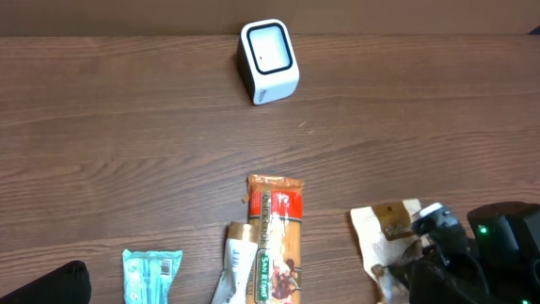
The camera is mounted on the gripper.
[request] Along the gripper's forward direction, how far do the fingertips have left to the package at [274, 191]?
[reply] 0.367 m forward.
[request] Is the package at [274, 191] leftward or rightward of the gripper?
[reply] Pretty sure it's right.
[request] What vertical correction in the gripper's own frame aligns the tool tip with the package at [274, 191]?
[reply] You'd move 0.181 m down.
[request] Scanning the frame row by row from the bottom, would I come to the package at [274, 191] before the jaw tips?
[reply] No.
